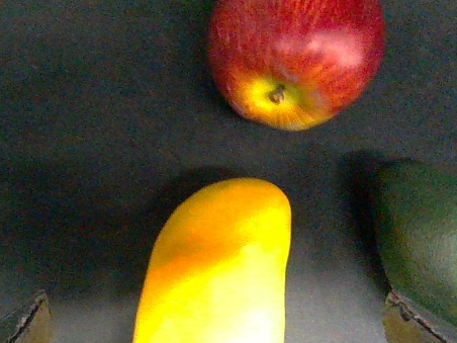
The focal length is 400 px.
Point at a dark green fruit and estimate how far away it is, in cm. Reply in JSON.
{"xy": [439, 242], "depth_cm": 15.7}
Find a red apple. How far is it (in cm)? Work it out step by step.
Location: (297, 39)
Opposite edges: (208, 47), (384, 47)
Size in the image = 384 − 208 = 176 px
Physical size ≈ 6.8 cm
Depth = focal length × physical size / size in the image = 400 × 6.8 / 176 = 15.5 cm
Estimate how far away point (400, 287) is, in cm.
17.6
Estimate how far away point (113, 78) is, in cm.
20.1
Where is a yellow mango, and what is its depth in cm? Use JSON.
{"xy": [211, 313], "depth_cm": 13.8}
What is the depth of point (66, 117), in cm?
19.6
